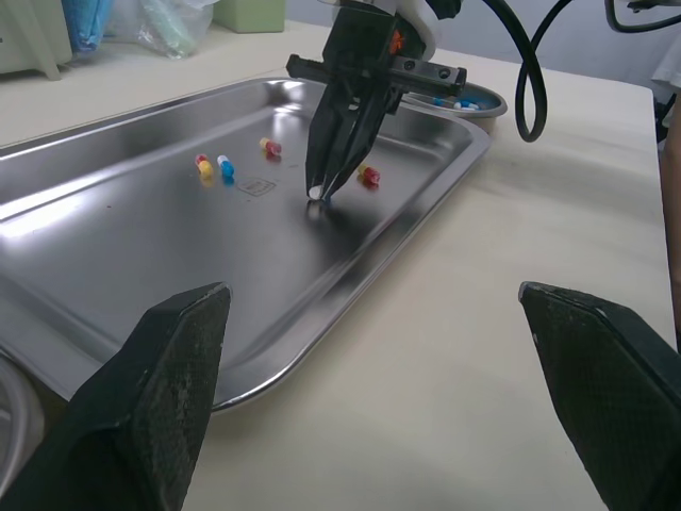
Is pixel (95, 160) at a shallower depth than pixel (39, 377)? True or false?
False
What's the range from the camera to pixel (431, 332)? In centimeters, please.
17.5 cm
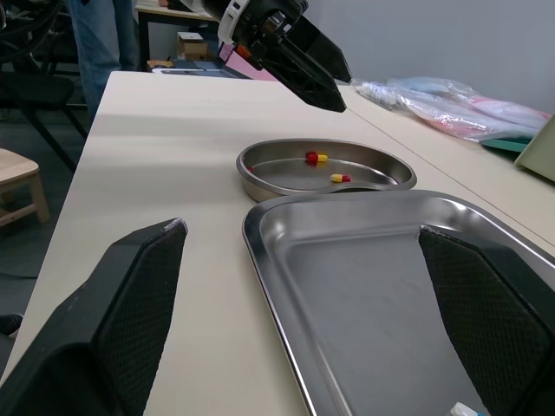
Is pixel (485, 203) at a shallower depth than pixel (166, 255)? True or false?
False
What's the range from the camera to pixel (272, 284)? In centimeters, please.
17.9 cm
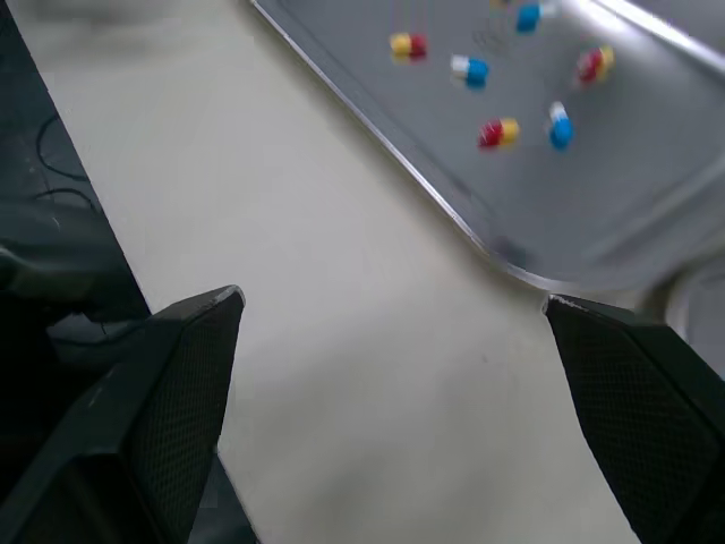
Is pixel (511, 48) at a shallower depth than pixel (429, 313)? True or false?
False
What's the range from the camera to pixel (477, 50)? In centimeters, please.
24.3 cm
